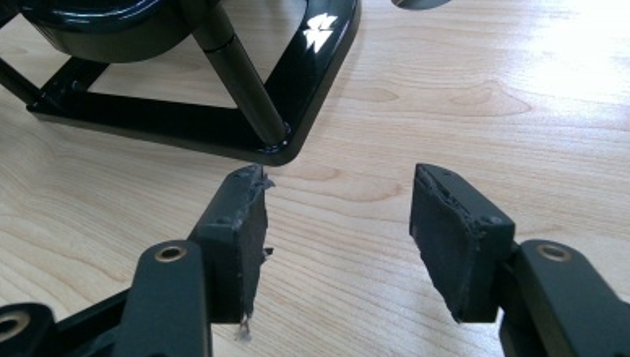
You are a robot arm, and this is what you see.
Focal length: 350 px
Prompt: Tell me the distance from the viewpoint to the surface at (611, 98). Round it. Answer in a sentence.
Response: The camera sees the surface at (611, 98) at a depth of 17 centimeters.

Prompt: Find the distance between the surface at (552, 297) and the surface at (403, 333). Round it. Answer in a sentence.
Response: Measured point to point, the surface at (552, 297) and the surface at (403, 333) are 9 centimeters apart.

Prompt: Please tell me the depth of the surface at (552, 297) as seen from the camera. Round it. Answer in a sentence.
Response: The surface at (552, 297) has a depth from the camera of 6 centimeters.

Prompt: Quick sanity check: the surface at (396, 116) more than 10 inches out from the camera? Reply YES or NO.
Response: NO.

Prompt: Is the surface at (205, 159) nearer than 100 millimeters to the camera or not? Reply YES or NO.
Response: NO.

